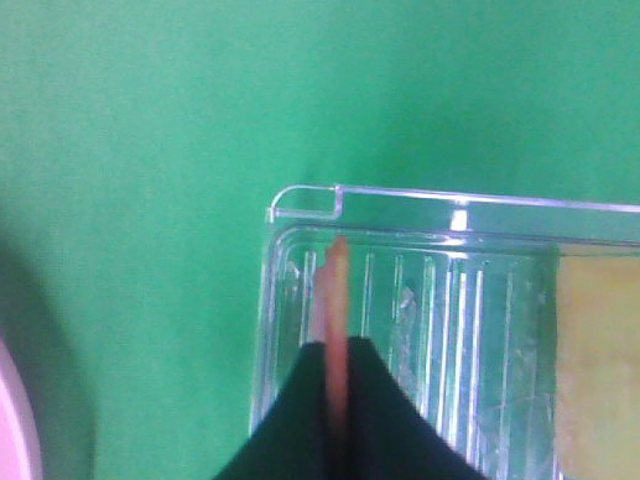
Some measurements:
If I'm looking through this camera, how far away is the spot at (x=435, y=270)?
23.0 cm
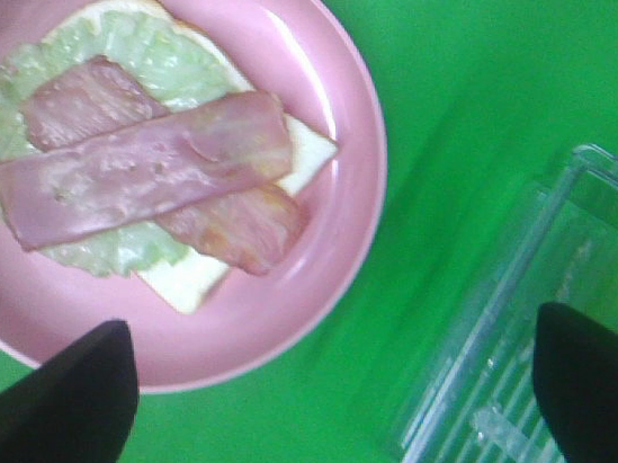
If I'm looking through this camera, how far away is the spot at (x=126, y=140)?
25.2 cm
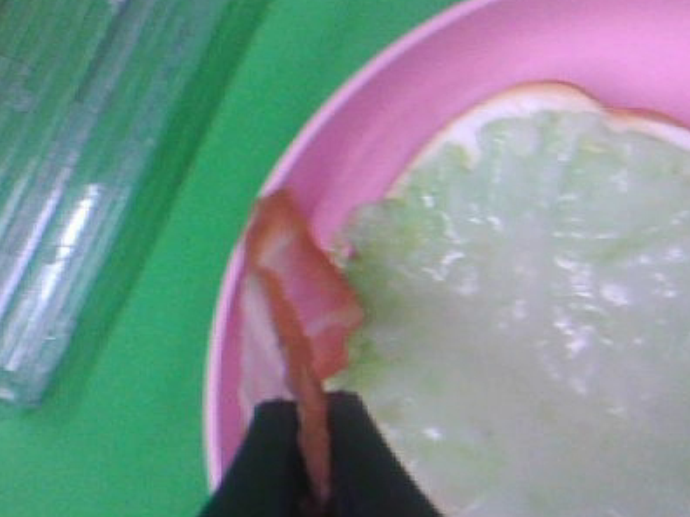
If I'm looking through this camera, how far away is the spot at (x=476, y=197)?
21.9 cm
